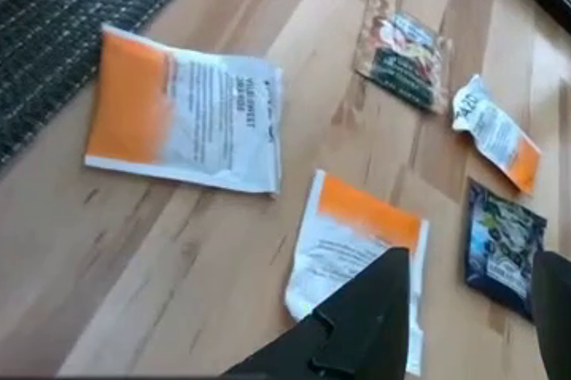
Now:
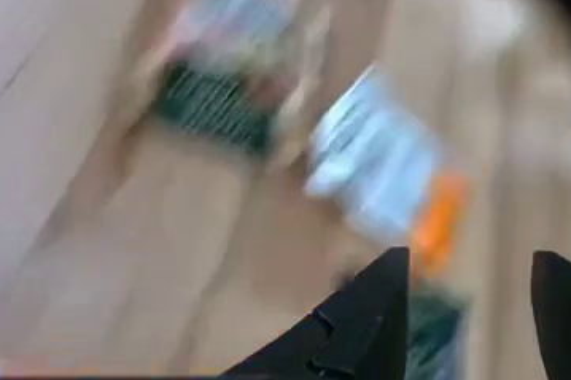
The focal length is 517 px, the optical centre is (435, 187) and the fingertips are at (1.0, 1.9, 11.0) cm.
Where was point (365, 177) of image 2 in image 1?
[480, 132]
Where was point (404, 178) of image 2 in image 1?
[502, 140]
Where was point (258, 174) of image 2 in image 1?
[424, 116]
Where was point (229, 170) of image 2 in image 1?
[409, 112]
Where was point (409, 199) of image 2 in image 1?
[505, 152]
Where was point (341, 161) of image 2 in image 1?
[466, 120]
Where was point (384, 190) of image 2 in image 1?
[491, 142]
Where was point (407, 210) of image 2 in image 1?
[505, 158]
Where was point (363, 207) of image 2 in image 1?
[480, 147]
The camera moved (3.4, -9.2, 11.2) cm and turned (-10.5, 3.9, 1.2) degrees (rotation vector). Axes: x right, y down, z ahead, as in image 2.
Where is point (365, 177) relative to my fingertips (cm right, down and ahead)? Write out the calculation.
Same point in image 1: (480, 132)
Lens distortion: small
Without the rotation = (480, 132) rotated by (10.5, -3.9, -1.2) degrees = (443, 33)
Parallax in y = 33 - 177 = -144 px
Pixels from centre = 33 - 187 = -154 px
Depth = (focal length * move down - pixels from centre * move ahead) / parallax = (517 * (-9.2) - (-154) * 11.2) / (-144) = (-4756.4 - (-1724.8)) / (-144) = -3031.6 / (-144) = 21.1 cm
Right of the camera = (x - centre x) * depth / focal length = (365 - 435) * 21.1 / 517 = -2.9 cm
Down from the camera = (y - centre y) * depth / focal length = (177 - 187) * 21.1 / 517 = -0.4 cm
From the fingertips = (right, down, depth) - fingertips = (-2.9, -0.4, 21.1) - (1.0, 1.9, 11.0) = (-3.9, -2.3, 10.1) cm
Would the fingertips close on that exact spot? no
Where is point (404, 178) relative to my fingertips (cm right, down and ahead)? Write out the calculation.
Same point in image 1: (502, 140)
Lens distortion: small
Without the rotation = (502, 140) rotated by (10.5, -3.9, -1.2) degrees = (466, 41)
Parallax in y = 41 - 178 = -137 px
Pixels from centre = 41 - 187 = -146 px
Depth = (focal length * move down - pixels from centre * move ahead) / parallax = (517 * (-9.2) - (-146) * 11.2) / (-137) = (-4756.4 - (-1635.2)) / (-137) = -3121.2 / (-137) = 22.8 cm
Right of the camera = (x - centre x) * depth / focal length = (404 - 435) * 22.8 / 517 = -1.4 cm
Down from the camera = (y - centre y) * depth / focal length = (178 - 187) * 22.8 / 517 = -0.4 cm
From the fingertips = (right, down, depth) - fingertips = (-1.4, -0.4, 22.8) - (1.0, 1.9, 11.0) = (-2.4, -2.3, 11.8) cm
Would the fingertips close on that exact spot? no
